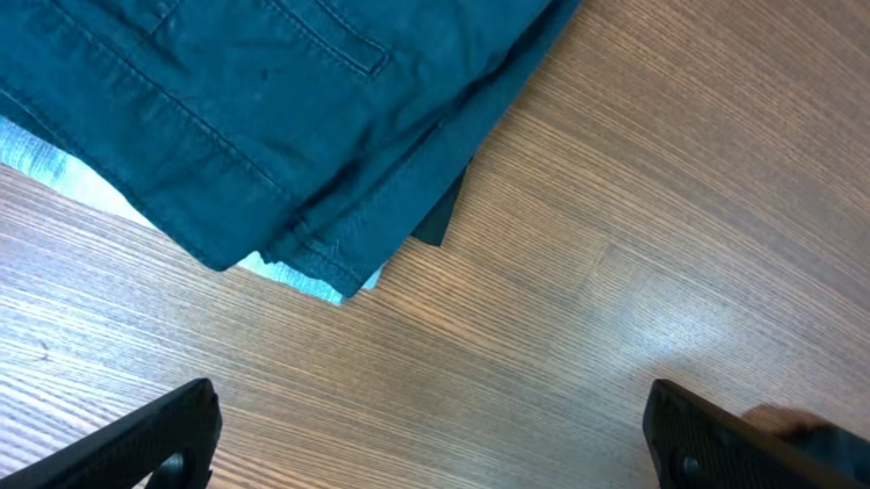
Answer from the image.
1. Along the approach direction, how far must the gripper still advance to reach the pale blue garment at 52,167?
The pale blue garment at 52,167: 12.8cm.
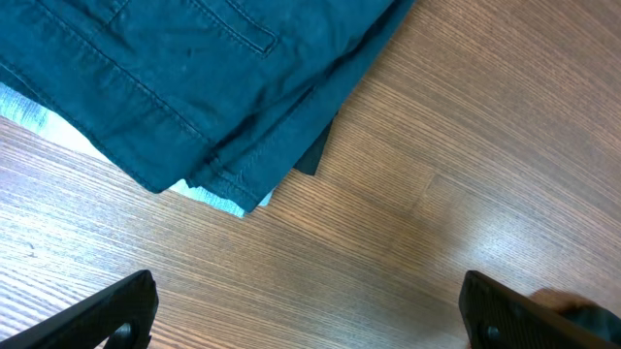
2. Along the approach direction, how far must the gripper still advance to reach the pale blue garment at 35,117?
The pale blue garment at 35,117: 12.7cm.
